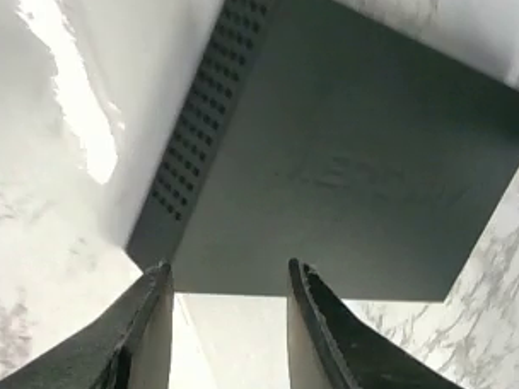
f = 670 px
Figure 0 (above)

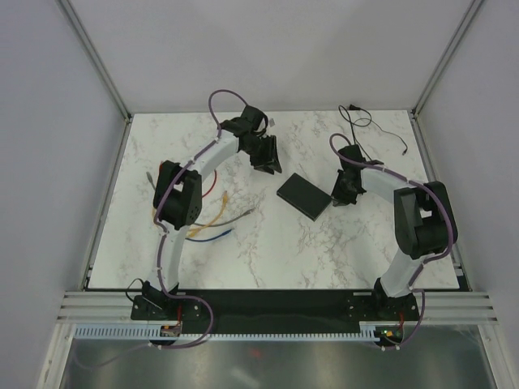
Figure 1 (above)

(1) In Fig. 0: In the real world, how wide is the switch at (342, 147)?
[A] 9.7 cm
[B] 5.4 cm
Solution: A
